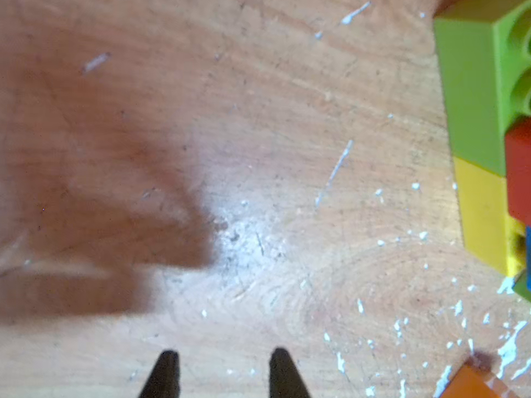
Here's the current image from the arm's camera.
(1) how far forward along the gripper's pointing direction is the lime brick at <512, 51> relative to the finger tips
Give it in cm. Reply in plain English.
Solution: Looking down the gripper's axis, the fingertips are behind the lime brick at <512, 51> by 3.8cm.
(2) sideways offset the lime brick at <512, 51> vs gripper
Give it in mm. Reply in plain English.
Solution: Compared with the fingertips, the lime brick at <512, 51> sits off to the side by 77mm to the right.
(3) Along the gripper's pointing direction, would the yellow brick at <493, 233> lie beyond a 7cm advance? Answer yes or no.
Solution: no
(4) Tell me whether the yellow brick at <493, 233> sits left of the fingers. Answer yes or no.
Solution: no
